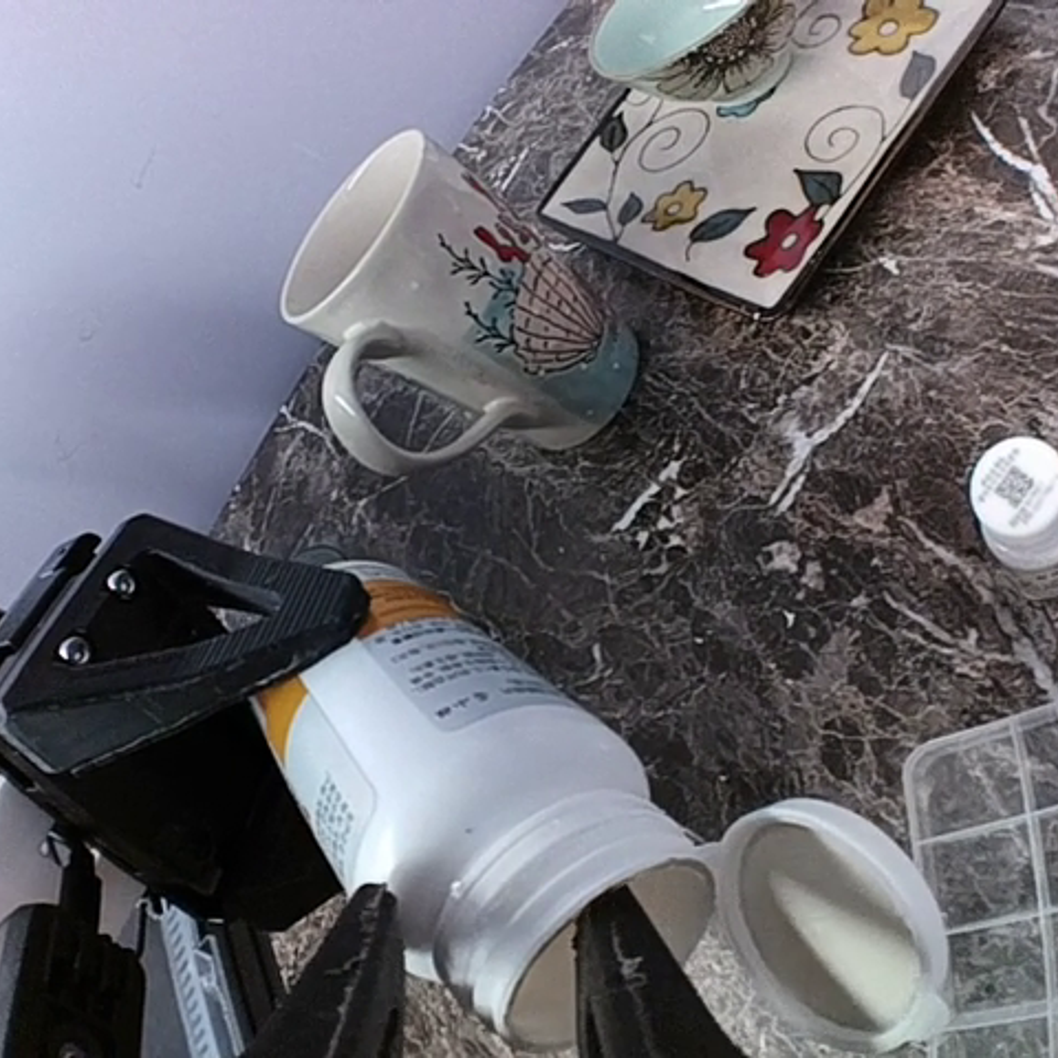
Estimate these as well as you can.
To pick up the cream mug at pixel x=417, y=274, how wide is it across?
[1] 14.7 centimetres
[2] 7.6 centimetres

[1]

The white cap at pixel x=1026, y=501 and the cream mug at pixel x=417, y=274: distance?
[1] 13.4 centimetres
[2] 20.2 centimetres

[2]

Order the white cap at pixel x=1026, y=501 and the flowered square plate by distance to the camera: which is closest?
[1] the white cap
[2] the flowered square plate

[1]

